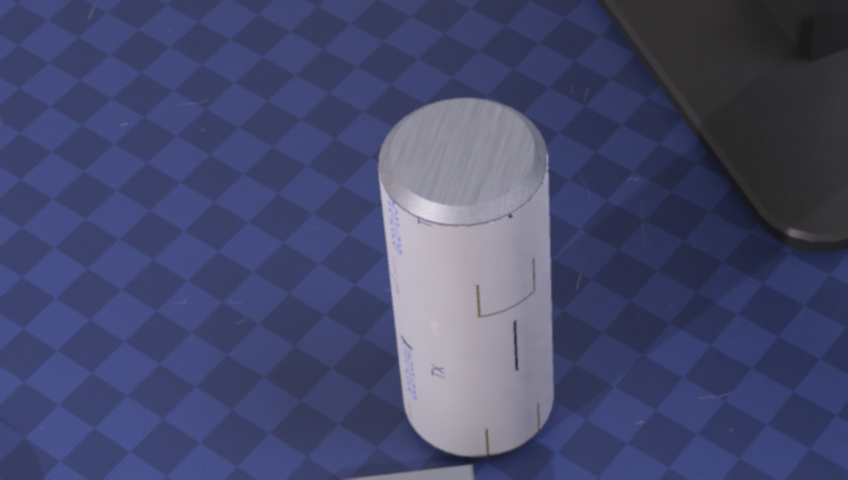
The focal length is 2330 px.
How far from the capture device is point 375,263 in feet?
2.858

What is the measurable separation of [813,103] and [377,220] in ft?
0.571

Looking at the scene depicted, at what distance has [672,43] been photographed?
921 mm

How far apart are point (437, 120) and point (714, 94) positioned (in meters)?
0.202

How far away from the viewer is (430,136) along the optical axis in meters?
0.729

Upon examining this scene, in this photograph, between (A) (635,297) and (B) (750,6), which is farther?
(B) (750,6)

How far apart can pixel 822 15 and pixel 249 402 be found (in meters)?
0.266

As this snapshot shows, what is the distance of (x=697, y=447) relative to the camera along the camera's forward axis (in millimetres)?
810

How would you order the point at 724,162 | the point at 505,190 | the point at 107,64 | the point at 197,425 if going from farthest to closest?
the point at 107,64 > the point at 724,162 > the point at 197,425 > the point at 505,190

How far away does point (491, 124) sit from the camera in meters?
0.731

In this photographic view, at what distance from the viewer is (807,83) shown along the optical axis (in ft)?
2.964

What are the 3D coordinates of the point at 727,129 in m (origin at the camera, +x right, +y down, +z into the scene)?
(0.116, -0.042, 0.891)

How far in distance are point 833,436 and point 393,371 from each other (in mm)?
158

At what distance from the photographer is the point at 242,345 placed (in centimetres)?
85.0

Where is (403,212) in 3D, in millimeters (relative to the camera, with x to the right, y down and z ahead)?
(-6, -8, 718)

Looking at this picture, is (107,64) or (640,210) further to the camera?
(107,64)

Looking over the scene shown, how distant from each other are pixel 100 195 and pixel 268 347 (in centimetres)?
10.3

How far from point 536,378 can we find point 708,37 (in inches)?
7.84

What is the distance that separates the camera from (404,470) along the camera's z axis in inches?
31.93

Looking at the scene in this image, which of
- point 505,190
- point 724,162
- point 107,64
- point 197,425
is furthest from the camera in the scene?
point 107,64

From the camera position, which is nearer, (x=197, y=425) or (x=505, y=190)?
(x=505, y=190)

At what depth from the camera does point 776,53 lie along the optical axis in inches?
36.01

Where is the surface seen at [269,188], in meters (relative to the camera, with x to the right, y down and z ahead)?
(-0.060, -0.020, 0.898)
